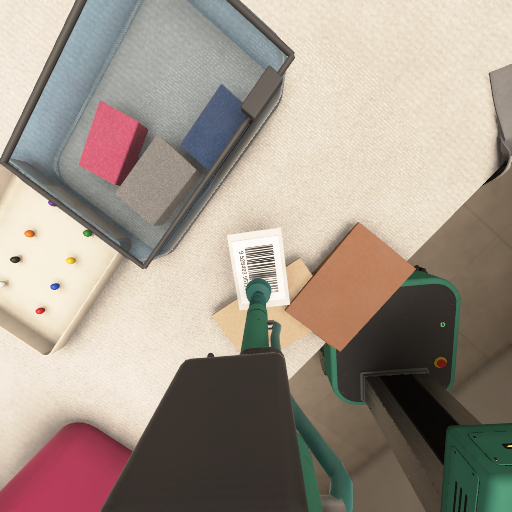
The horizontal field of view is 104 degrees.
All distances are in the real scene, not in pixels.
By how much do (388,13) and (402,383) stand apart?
1007 mm

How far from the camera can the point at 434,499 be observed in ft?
1.560

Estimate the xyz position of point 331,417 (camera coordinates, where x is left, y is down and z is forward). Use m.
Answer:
(-0.446, 0.954, 1.173)

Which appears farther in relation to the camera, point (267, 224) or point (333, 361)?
point (333, 361)

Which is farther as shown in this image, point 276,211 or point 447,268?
point 447,268

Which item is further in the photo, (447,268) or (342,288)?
(447,268)

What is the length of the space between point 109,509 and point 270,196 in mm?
265

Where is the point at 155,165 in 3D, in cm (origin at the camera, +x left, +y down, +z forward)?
(11.9, -10.8, 23.6)

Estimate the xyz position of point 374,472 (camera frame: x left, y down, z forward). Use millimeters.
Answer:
(-692, 1264, 1159)

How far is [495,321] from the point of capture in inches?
40.29

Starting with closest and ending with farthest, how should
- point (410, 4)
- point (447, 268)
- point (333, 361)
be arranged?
point (410, 4)
point (333, 361)
point (447, 268)

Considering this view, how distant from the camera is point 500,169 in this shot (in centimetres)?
25.3

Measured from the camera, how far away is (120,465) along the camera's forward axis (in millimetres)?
327

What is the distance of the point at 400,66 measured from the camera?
23.1cm

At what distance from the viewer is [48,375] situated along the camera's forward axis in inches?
13.07

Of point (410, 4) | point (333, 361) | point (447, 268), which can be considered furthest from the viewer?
point (447, 268)

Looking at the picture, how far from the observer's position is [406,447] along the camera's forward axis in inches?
22.30

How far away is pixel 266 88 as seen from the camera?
0.186 metres

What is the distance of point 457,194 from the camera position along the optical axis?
25.4 cm

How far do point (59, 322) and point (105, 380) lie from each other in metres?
0.119

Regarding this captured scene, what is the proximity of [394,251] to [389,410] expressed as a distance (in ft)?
2.325

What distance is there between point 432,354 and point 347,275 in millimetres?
868

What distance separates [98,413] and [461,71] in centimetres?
71.2
